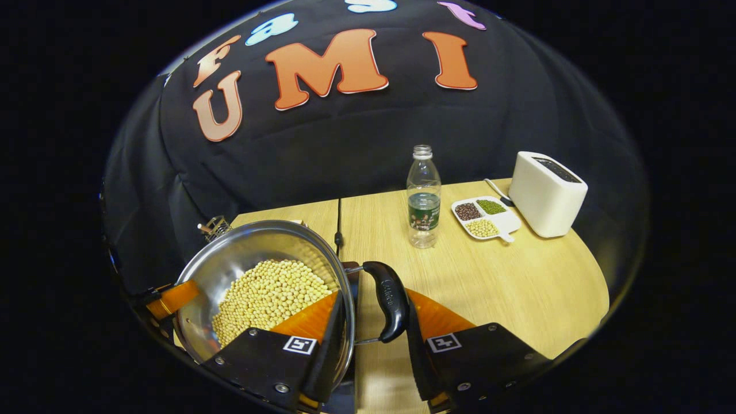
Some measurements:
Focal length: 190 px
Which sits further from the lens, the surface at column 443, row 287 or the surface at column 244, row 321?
surface at column 443, row 287
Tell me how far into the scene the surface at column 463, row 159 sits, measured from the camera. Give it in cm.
56.1
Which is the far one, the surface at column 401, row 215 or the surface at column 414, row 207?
surface at column 401, row 215
